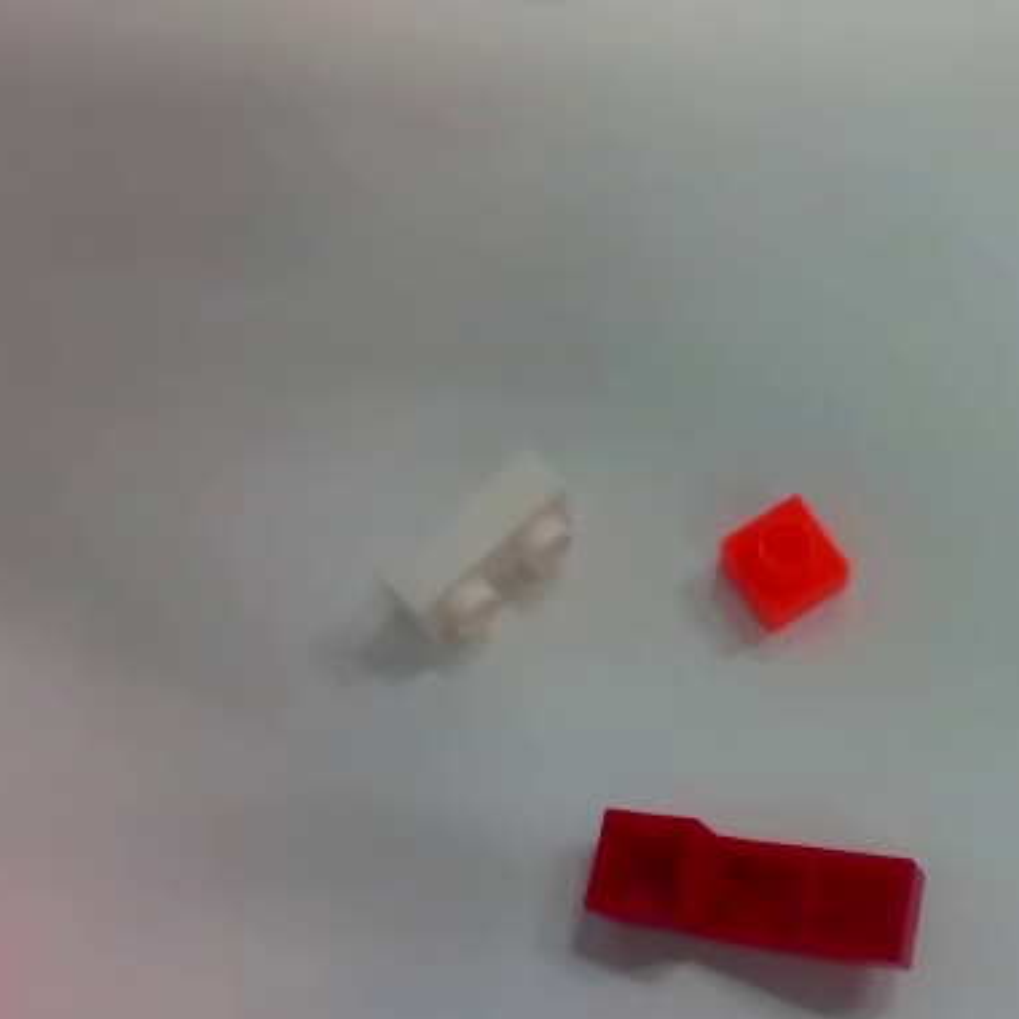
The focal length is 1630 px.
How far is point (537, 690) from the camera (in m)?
0.265
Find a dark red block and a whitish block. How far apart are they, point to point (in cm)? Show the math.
Dark red block: pixel (754, 888), depth ≈ 24.6 cm
Whitish block: pixel (478, 545), depth ≈ 25.6 cm
Gap in the image plane ≈ 6.8 cm
Depth gap = 25.6 − 24.6 = 1.0 cm
Straight-line distance = √(gap in the image plane² + depth gap²) = √(6.8² + 1.0²) = 6.9 cm
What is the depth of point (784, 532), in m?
0.264
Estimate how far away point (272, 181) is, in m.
0.294
